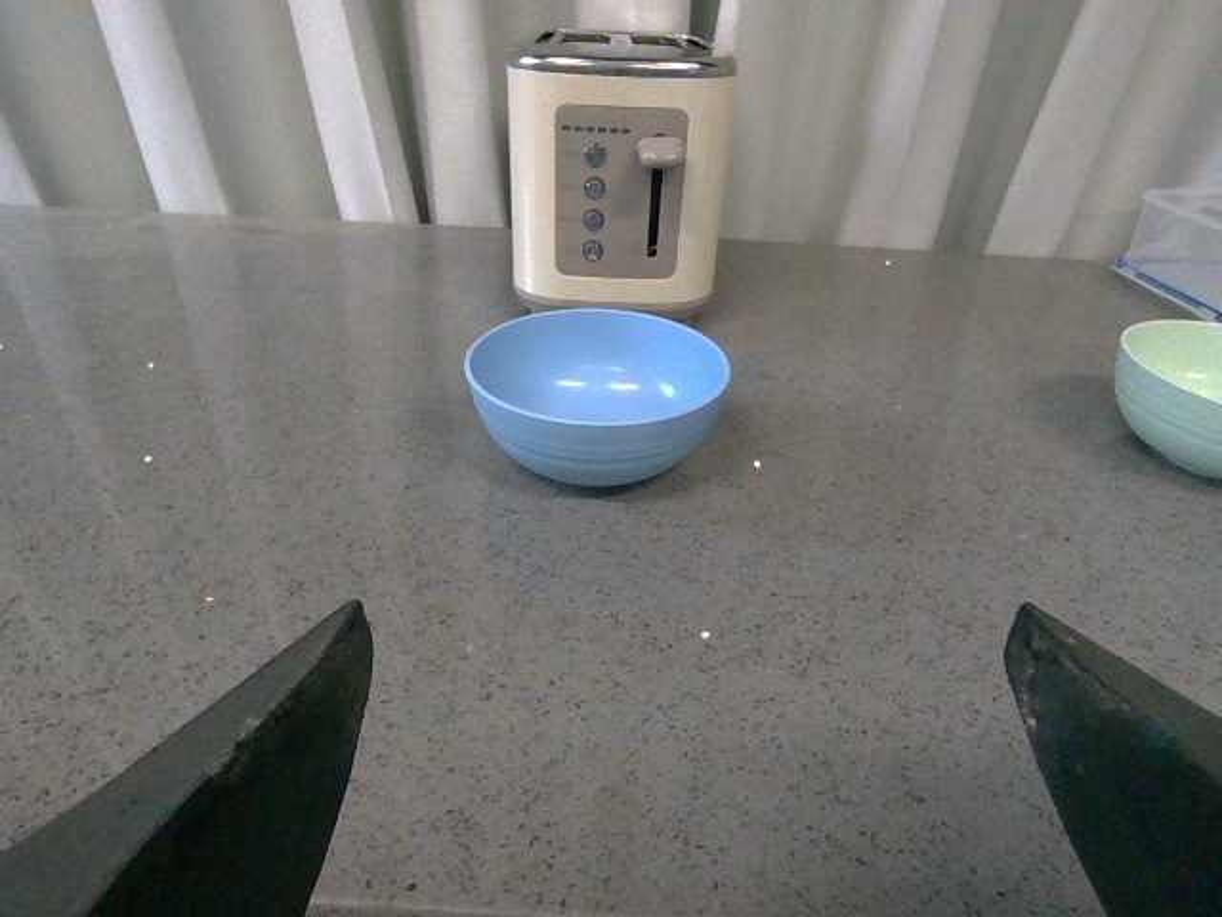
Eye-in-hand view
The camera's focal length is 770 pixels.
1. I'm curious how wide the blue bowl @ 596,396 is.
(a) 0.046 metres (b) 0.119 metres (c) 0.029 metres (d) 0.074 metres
(b) 0.119 metres
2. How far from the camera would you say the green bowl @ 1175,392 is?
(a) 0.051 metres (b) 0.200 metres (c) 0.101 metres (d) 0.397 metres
(d) 0.397 metres
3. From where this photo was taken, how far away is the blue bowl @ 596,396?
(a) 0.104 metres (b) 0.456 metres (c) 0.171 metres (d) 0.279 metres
(b) 0.456 metres
